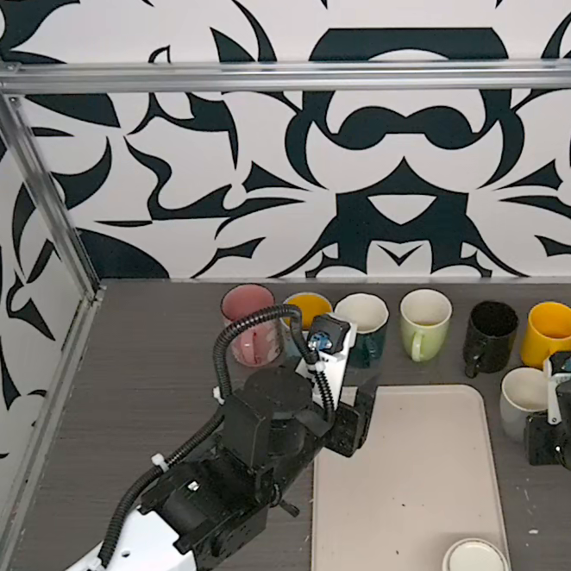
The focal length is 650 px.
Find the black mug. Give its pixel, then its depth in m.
(490, 332), 1.041 m
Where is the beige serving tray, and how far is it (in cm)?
(385, 520), 93.2 cm
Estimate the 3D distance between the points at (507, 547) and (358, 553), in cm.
20.5
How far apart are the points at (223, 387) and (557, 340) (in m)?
0.66
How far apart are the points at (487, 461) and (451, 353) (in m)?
0.22
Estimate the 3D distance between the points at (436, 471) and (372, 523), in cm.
12.8
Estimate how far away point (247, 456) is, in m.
0.53
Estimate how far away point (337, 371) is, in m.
0.63
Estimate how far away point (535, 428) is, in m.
0.84
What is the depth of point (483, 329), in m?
1.04
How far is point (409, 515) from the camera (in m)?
0.94
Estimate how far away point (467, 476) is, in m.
0.97
